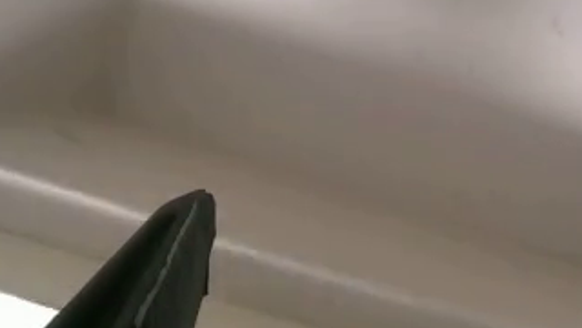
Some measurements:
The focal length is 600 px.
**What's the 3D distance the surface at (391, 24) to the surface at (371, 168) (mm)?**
70 mm

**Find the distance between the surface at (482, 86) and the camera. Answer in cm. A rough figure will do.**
29 cm

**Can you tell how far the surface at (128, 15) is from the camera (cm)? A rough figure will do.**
32 cm

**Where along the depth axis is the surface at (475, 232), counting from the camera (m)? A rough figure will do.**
0.29 m

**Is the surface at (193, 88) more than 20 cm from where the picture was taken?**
yes

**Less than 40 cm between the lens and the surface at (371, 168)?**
yes

